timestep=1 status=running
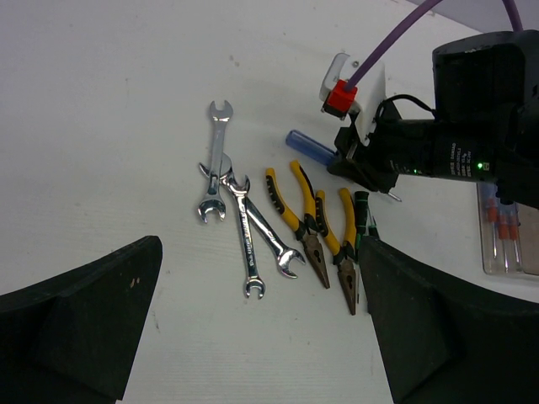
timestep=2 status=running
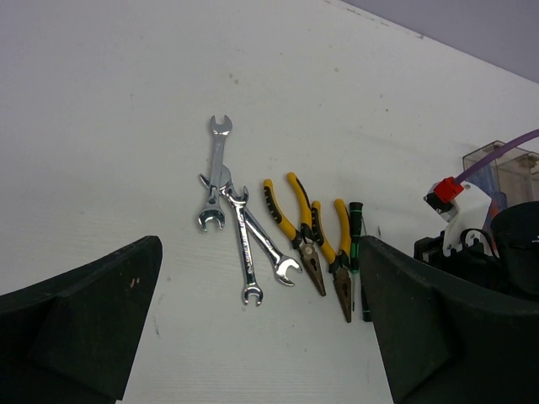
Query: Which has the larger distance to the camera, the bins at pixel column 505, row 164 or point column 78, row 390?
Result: bins at pixel column 505, row 164
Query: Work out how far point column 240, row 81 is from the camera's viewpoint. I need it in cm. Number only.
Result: 46.4
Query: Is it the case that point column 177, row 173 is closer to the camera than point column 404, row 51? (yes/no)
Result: Yes
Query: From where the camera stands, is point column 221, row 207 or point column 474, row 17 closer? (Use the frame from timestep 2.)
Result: point column 221, row 207
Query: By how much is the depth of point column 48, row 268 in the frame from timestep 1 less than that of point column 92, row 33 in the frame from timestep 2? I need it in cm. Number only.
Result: 9.5
